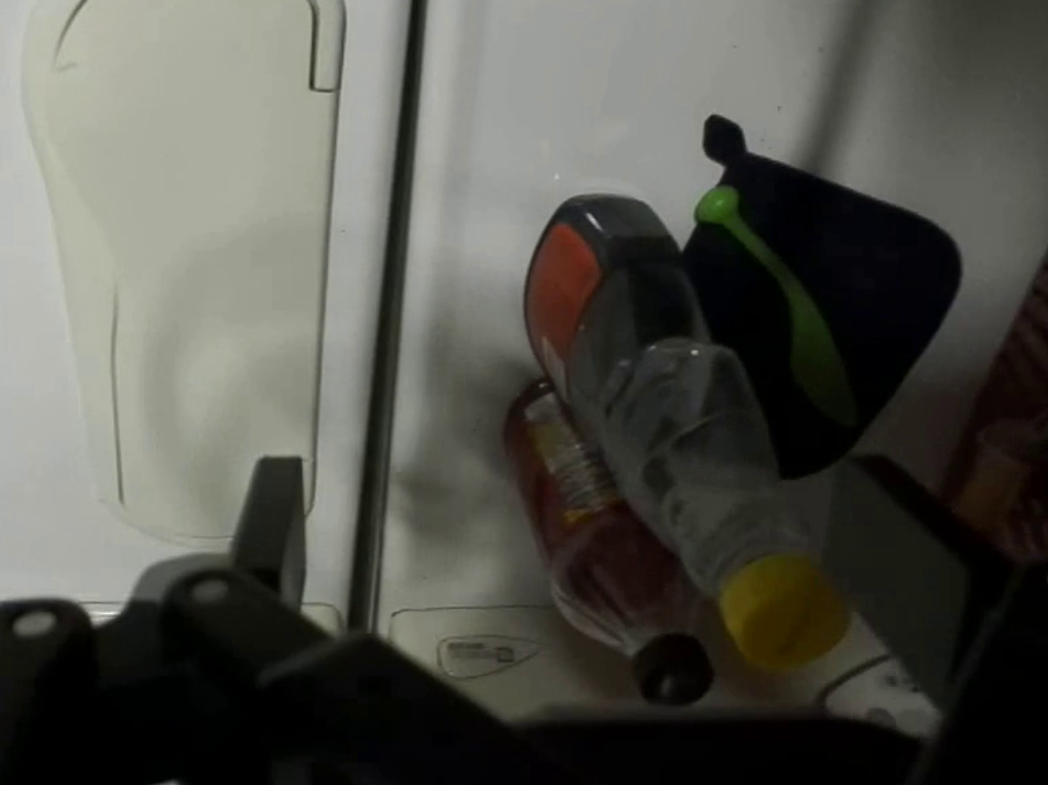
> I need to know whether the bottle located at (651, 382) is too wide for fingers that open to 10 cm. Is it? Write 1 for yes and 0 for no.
0
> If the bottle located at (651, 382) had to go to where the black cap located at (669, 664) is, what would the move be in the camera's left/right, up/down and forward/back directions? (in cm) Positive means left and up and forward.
[-1.3, -11.3, 2.2]
